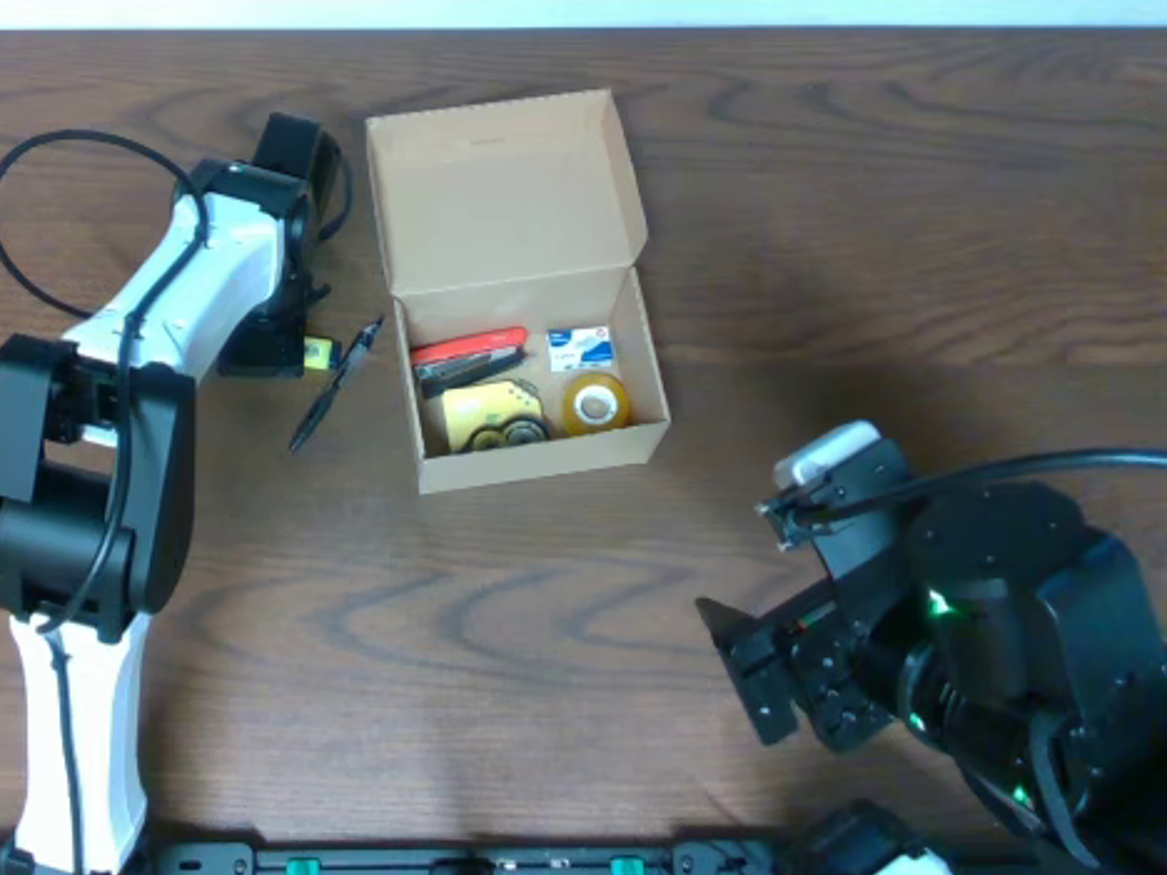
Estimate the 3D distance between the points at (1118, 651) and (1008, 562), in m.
0.043
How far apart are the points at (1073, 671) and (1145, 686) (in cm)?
3.5
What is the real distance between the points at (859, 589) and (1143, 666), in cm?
13.2
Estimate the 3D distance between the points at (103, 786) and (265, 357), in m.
0.349
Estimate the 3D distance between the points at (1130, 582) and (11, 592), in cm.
47.1
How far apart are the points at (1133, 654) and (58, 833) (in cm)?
54.6
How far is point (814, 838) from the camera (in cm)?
71.0
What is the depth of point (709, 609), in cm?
56.0
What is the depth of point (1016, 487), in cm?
40.3
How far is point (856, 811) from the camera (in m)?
0.713
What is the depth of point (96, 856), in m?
0.657
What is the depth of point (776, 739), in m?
0.531
